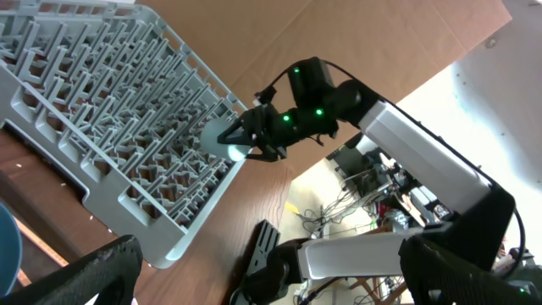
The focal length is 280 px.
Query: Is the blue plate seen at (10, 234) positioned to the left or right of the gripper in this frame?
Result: left
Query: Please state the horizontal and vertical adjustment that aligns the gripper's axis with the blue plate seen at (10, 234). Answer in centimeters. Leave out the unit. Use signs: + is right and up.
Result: -29.0, -14.1
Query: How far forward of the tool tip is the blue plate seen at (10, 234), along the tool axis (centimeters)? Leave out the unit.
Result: 15.9
